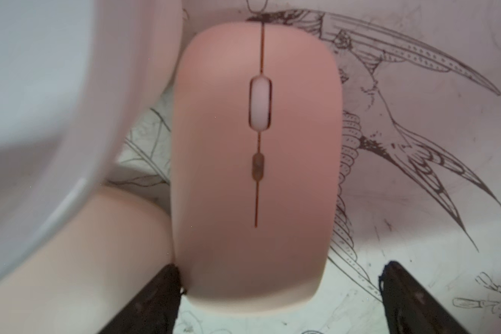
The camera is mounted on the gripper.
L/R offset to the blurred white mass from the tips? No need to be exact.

3 inches to the left.

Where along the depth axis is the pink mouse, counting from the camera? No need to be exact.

3 inches.

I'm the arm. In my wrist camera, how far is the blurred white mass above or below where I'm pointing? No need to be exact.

3 inches up.

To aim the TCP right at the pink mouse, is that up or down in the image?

Up.

